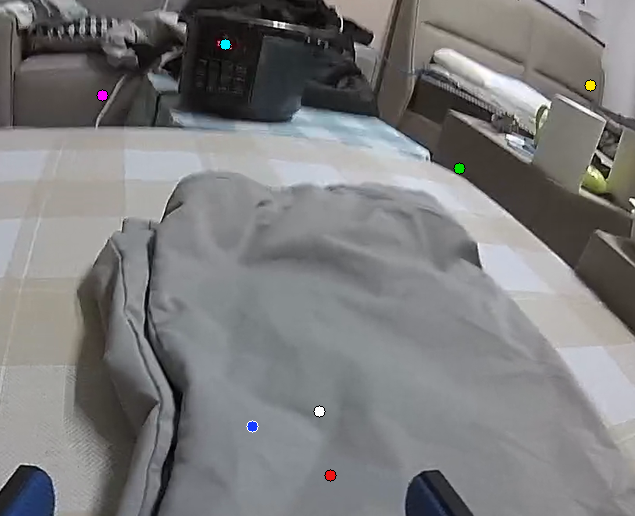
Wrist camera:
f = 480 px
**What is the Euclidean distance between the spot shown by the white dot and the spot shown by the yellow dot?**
roughly 456.2 cm

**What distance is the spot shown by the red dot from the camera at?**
roughly 18.2 cm

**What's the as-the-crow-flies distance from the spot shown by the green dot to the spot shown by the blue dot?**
roughly 91.7 cm

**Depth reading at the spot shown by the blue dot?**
roughly 18.6 cm

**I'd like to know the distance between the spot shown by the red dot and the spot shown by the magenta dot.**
roughly 152.9 cm

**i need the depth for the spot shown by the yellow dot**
roughly 363.6 cm

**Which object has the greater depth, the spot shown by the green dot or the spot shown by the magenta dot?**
the spot shown by the magenta dot

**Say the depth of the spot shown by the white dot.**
roughly 20.7 cm

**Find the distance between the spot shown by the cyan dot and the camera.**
roughly 91.8 cm

